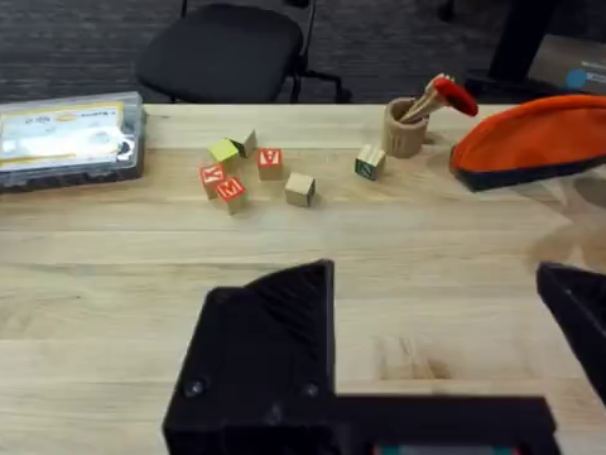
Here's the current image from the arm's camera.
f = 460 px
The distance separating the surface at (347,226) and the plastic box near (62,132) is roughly 15.9in.
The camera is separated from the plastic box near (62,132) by 25.2in.
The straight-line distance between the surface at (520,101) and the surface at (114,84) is 69.0in.
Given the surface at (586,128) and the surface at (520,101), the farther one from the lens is the surface at (520,101).
